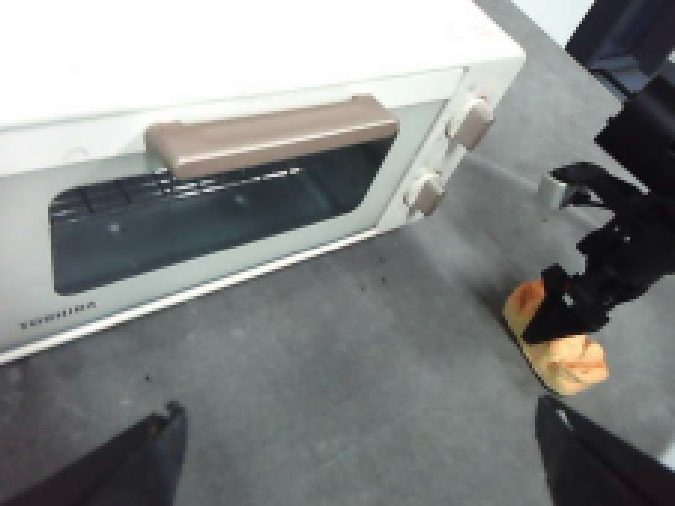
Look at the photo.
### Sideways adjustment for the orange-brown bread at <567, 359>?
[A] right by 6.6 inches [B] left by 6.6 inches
A

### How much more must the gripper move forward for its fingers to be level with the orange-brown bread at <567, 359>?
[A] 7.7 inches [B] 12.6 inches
B

